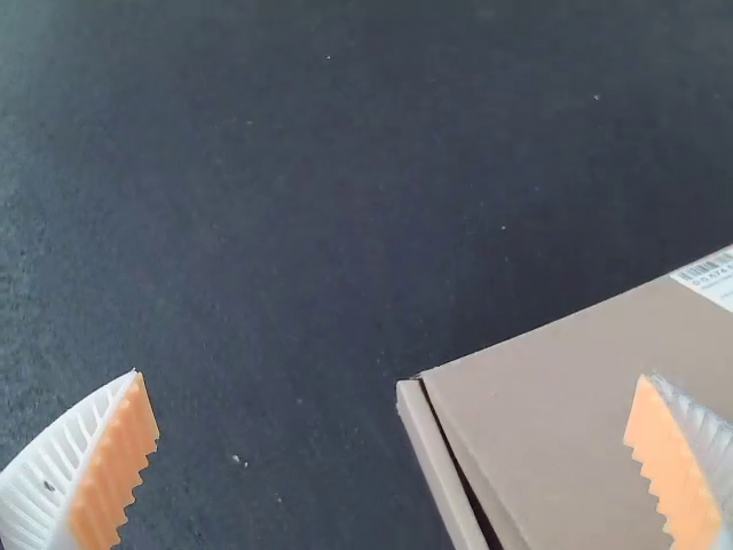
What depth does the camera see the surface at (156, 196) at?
Approximately 31.2 cm.
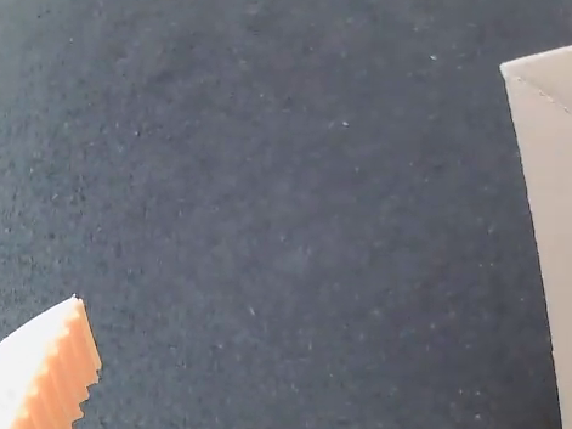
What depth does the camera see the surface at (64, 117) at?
Approximately 32.7 cm.
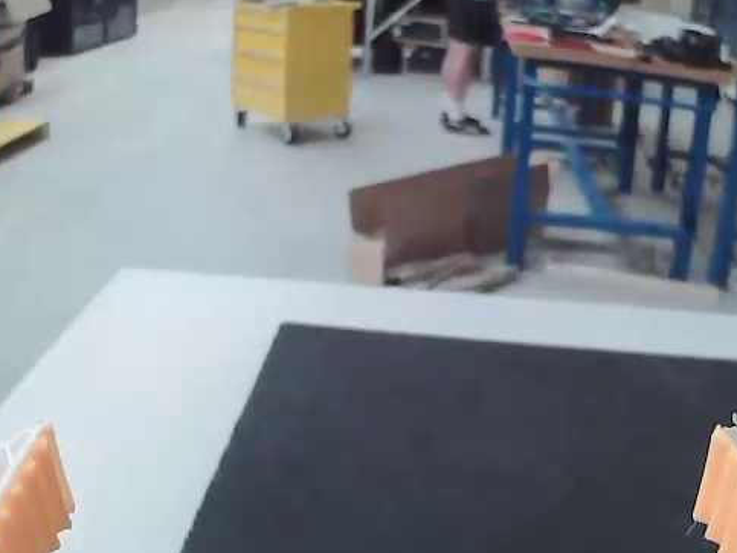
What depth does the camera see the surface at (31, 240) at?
Approximately 297.4 cm.
